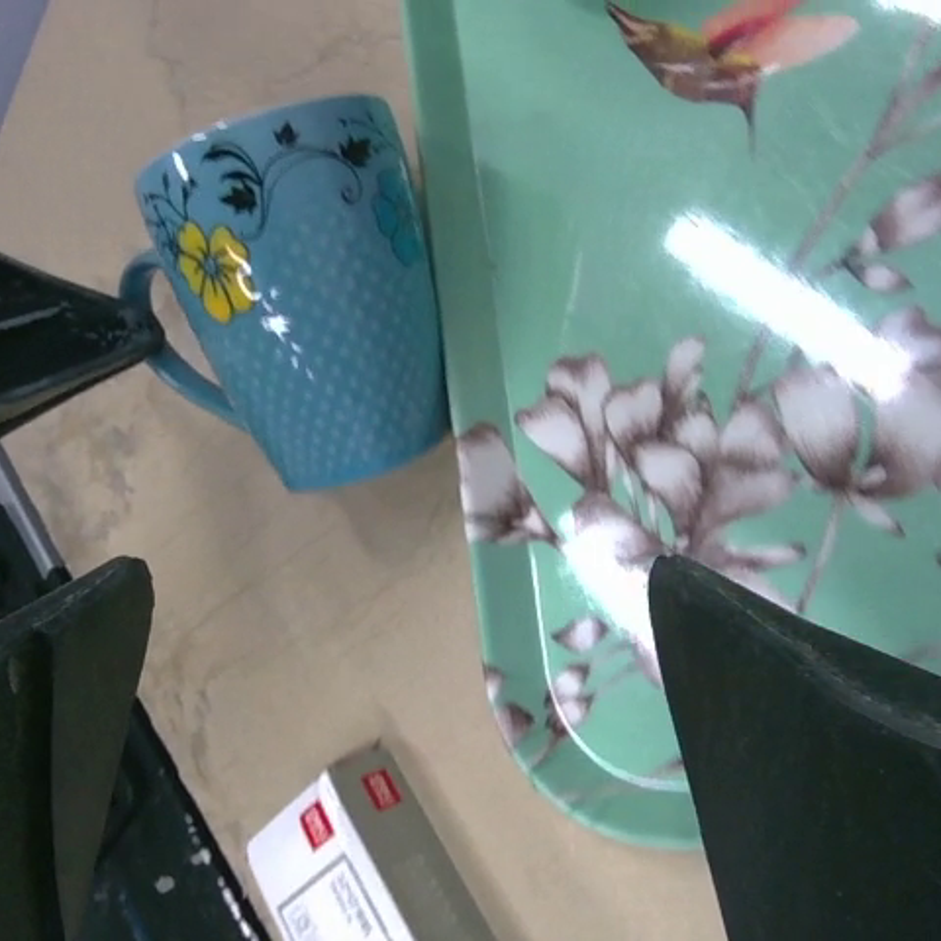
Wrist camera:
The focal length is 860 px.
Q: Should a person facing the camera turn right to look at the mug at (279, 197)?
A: yes
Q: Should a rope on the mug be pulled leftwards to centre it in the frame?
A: no
